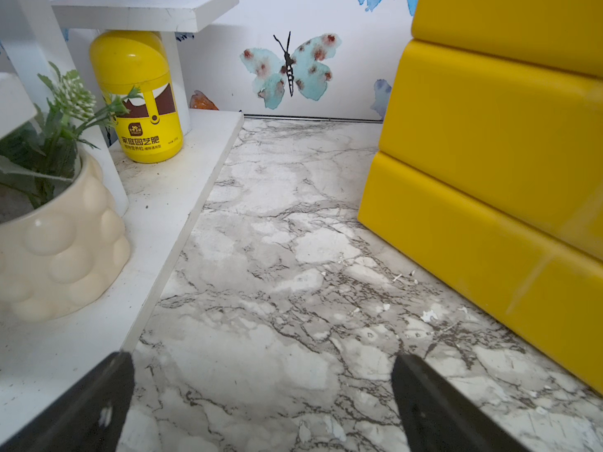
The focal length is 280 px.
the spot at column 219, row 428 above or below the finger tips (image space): below
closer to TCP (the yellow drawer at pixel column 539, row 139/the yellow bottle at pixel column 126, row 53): the yellow drawer
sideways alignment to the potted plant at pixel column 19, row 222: 5.2 inches to the left
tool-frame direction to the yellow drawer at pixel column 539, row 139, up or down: up
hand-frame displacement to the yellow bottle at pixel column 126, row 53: 4.9 inches to the left, 3.6 inches up and 9.0 inches forward
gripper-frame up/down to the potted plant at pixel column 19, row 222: 0.6 inches up
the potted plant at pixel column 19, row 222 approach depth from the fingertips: 2.7 inches
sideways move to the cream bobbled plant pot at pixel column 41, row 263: 5.2 inches to the left
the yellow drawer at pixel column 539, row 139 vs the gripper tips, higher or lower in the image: higher
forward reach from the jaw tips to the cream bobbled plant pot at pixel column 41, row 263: 2.9 inches
